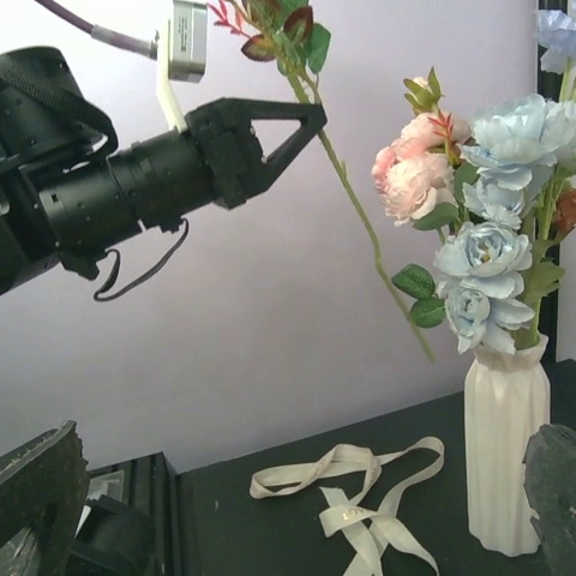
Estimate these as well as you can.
Question: With x increasing to the right across the image, is the x-coordinate of the vase @ x=505, y=384 less than that of the green stem @ x=294, y=81?
Answer: no

Question: Counting pixel columns from the left edge, does the vase @ x=505, y=384 come after the middle column?
Answer: yes

